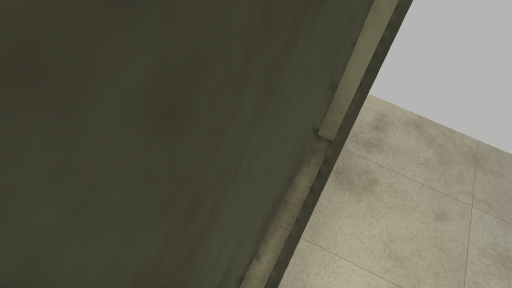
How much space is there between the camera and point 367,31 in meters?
1.997

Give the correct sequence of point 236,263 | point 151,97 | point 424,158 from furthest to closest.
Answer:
point 424,158 → point 236,263 → point 151,97

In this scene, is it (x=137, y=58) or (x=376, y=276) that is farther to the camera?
(x=376, y=276)

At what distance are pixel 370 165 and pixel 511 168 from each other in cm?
100.1

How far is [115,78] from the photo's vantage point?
0.602 feet

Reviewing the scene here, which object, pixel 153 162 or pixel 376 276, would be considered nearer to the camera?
pixel 153 162

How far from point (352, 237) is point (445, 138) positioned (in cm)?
113.5

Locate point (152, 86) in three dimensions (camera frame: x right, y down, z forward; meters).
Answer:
(-0.056, -0.031, 0.220)

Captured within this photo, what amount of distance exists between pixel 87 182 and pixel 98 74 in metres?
0.059

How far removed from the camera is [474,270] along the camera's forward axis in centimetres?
212.0

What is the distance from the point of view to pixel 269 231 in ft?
6.787

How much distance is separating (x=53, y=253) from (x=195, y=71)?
13.5 cm

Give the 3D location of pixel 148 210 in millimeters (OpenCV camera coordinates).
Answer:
(-79, 49, 298)

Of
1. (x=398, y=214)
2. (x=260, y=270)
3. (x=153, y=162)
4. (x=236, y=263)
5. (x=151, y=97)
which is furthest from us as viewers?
(x=398, y=214)

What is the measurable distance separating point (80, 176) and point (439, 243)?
91.76 inches

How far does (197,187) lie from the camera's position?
1.309ft

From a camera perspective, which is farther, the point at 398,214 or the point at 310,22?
the point at 398,214

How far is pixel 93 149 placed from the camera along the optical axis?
192 mm

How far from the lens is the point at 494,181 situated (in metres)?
2.570

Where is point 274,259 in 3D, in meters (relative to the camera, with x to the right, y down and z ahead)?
(0.090, 0.561, 1.973)

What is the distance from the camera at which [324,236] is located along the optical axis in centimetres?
210.3

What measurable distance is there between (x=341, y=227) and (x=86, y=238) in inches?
80.50

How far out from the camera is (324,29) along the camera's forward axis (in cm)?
75.1
